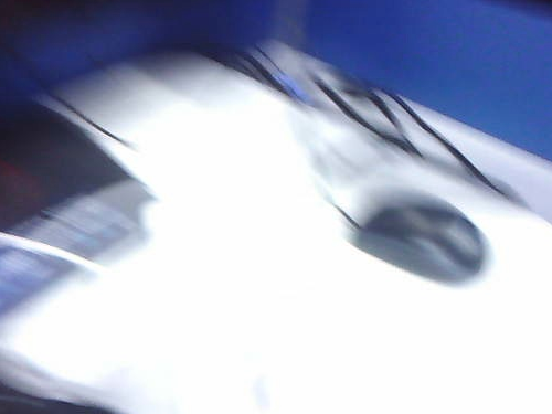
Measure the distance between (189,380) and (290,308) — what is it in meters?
0.077

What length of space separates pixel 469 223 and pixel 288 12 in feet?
1.543

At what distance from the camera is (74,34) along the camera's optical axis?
489mm

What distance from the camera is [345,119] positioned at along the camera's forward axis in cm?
56.8

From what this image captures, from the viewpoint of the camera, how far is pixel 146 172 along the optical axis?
40.2cm

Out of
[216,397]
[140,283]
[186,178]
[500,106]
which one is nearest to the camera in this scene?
[216,397]

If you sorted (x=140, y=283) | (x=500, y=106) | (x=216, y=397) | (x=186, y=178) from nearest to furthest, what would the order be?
(x=216, y=397)
(x=140, y=283)
(x=186, y=178)
(x=500, y=106)

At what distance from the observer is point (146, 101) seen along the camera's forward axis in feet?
1.576

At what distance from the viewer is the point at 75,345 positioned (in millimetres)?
282

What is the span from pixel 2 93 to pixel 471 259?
0.411 metres

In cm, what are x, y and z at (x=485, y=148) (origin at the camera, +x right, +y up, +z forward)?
(22.8, 6.4, 54.6)

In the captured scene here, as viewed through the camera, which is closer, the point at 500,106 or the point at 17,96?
the point at 17,96

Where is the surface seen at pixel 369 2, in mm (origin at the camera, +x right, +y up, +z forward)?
(111, 243, 609)

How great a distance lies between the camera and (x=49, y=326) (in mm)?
290

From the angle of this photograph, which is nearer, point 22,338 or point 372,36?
point 22,338

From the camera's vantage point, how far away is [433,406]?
0.275 metres

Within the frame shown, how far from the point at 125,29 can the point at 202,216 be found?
26.7cm

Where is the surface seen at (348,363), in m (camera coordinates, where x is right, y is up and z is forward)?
(0.042, -0.092, 0.289)

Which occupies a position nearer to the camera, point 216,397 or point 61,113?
point 216,397

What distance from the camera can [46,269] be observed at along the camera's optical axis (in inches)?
12.23

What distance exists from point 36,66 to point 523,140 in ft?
1.604

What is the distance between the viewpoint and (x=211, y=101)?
0.491 m

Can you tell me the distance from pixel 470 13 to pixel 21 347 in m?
0.500
